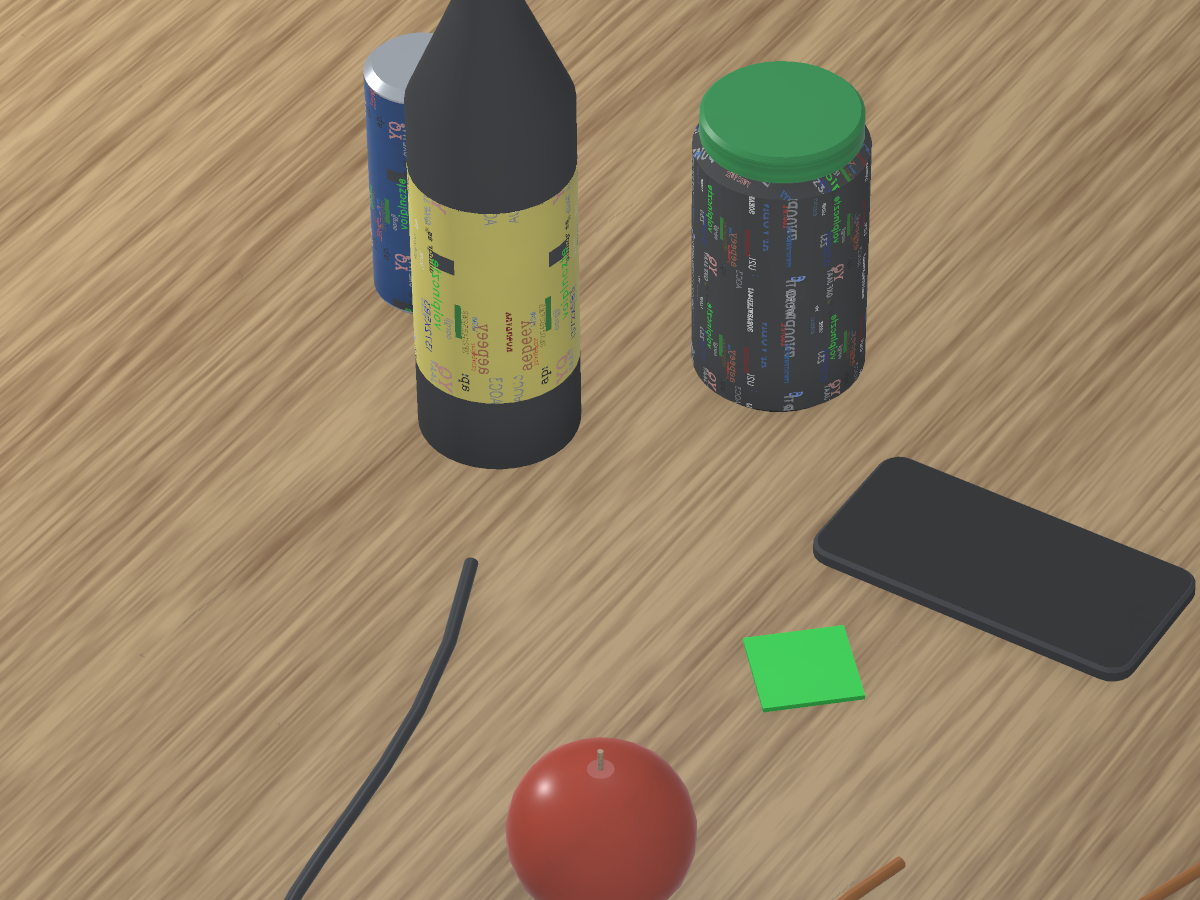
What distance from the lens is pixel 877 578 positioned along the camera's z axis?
2.309 meters

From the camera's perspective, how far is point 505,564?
232.8 centimetres

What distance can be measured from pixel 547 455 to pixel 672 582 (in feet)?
0.334

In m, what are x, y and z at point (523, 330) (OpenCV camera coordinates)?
(-0.034, -0.054, 2.324)

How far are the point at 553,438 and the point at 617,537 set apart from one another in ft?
0.212

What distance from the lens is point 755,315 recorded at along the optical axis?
7.745 ft

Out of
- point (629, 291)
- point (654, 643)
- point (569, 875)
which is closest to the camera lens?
point (569, 875)

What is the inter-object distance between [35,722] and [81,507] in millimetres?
140

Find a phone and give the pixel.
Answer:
(1005, 568)

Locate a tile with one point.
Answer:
(803, 668)

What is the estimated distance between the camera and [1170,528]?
234.2 cm

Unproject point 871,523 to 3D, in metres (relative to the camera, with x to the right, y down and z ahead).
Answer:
(0.122, 0.033, 2.334)

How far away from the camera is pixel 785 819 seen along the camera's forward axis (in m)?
2.206

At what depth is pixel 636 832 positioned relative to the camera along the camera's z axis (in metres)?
2.114

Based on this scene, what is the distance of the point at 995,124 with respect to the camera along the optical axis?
2567mm

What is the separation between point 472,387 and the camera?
2.346m

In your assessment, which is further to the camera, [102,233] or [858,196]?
[102,233]

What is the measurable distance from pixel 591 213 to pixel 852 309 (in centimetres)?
19.1

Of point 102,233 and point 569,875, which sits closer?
point 569,875
